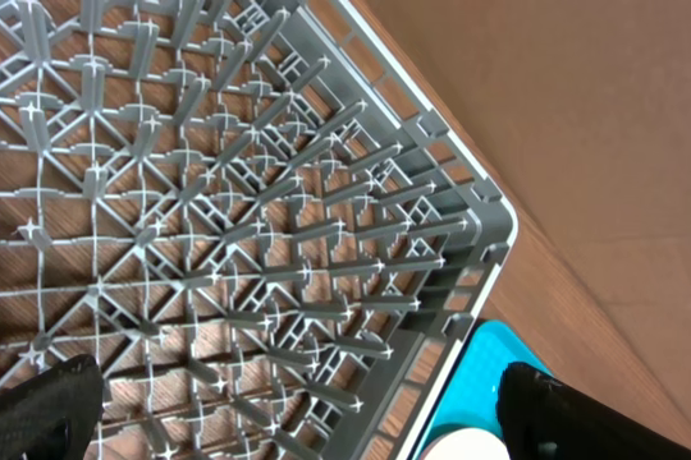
Question for the scene: gripper goes 30 inches ahead in its facing direction — is the rack at (211, 219) still beyond it?

Nope

Left or right of the claw is the rack at (211, 219)? Tell me briefly.

Easy: left.

